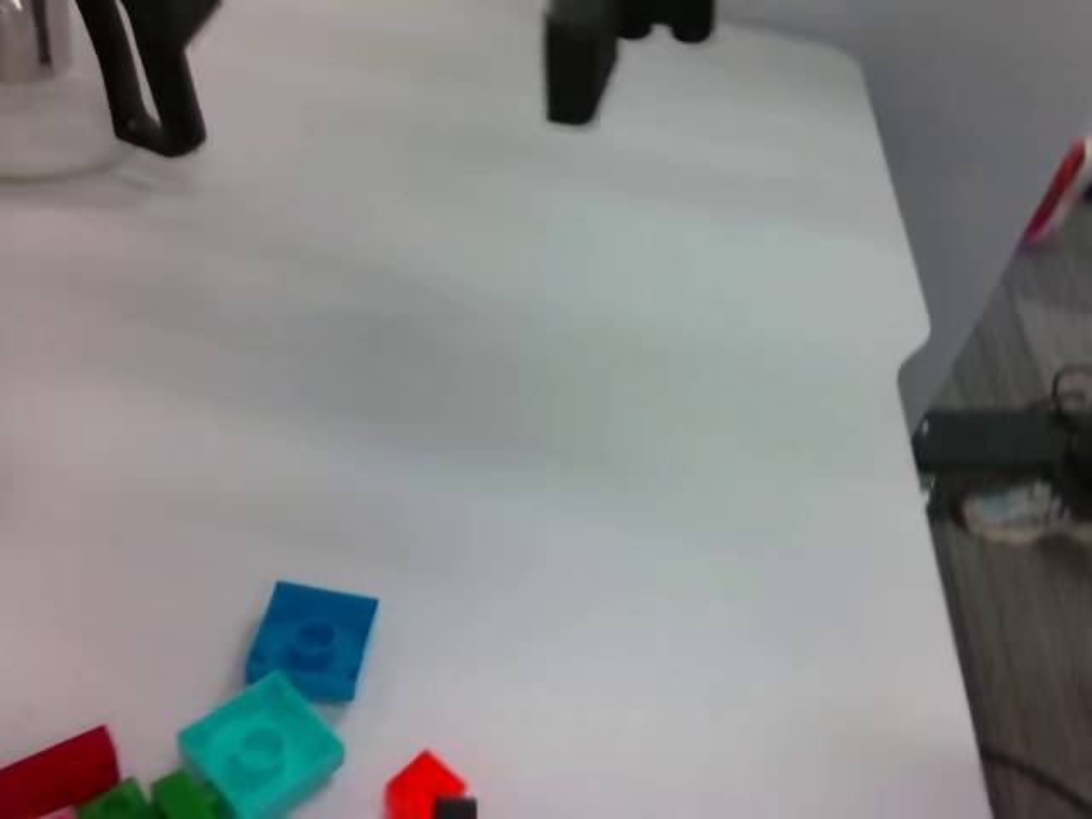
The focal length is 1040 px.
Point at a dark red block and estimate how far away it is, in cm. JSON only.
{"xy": [70, 772], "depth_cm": 26.2}
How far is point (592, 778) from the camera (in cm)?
29.7
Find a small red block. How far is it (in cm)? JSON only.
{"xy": [427, 780], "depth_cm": 27.7}
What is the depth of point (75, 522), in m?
0.34
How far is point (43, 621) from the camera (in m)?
0.31
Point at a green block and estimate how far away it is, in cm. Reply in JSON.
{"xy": [176, 792], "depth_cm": 26.0}
